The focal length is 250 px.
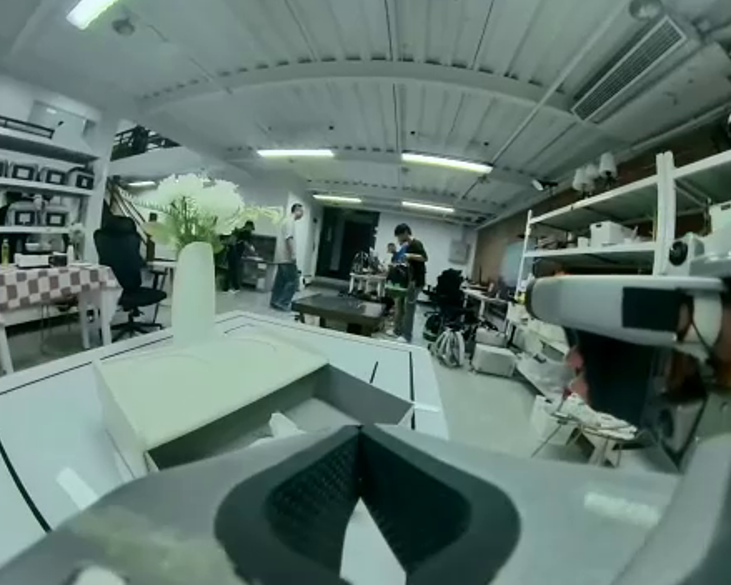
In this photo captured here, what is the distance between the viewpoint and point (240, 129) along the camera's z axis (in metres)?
3.111

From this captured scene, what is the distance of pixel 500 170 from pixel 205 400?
436.5 centimetres

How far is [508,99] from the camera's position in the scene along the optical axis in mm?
1665

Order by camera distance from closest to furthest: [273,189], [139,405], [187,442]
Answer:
[139,405]
[187,442]
[273,189]

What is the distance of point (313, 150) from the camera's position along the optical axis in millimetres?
3049

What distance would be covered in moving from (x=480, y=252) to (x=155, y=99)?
577.8 cm

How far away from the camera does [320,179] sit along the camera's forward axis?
186.38 inches

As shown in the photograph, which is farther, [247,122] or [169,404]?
[247,122]

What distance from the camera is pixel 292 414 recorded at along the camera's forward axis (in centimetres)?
28.7

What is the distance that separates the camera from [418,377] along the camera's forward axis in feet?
1.586

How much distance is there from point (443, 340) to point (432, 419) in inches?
98.37

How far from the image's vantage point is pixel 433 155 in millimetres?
2859

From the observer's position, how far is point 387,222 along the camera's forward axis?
474.0cm

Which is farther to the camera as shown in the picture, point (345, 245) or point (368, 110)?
point (345, 245)

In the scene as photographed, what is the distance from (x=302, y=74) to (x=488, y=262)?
439.3 centimetres

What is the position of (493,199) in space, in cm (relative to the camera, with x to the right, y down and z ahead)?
(252.0, -182.7, 451.5)

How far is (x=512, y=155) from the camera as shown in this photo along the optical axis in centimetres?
294.1

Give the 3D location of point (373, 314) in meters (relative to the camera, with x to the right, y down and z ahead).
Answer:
(0.056, 0.145, 1.664)

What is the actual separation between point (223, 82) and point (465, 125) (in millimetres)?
2696

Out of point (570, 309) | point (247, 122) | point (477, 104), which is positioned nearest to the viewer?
point (570, 309)

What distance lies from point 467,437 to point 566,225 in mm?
2443

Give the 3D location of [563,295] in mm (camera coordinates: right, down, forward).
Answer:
(97, 1, 106)

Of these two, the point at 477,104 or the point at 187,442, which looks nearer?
the point at 187,442
